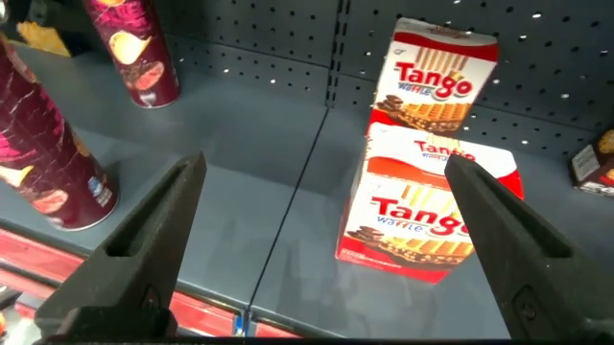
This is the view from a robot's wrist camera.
[INFO] larger camera distance pixel (x=126, y=177) or the wafer boxes seen at (x=433, y=216): Pixel (x=126, y=177)
[INFO] camera range to pixel (x=257, y=322): 273 mm
[INFO] distance camera to pixel (x=191, y=76): 474 mm
[INFO] pixel (x=265, y=23) z-depth: 391 mm
